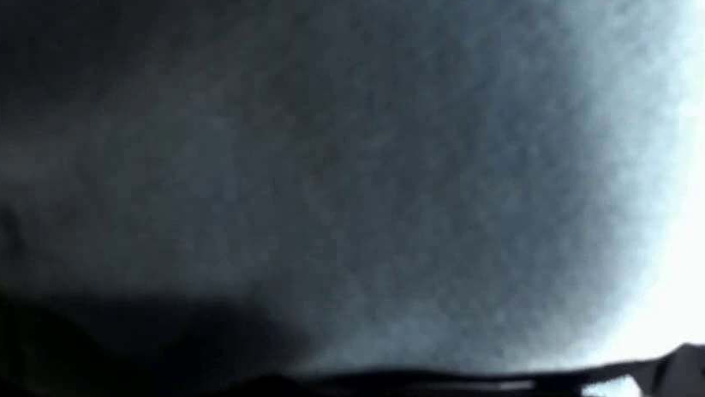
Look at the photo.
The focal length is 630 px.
camera depth of the spot at <565, 313> ... 8.4 centimetres
the spot at <526, 99> z distance from camera ... 7.6 centimetres
the spot at <166, 208> camera range ... 7.8 centimetres
Euclidean the spot at <168, 68>–the spot at <481, 2> ... 3.7 centimetres
the spot at <168, 68> depth (from camera) ... 7.2 centimetres
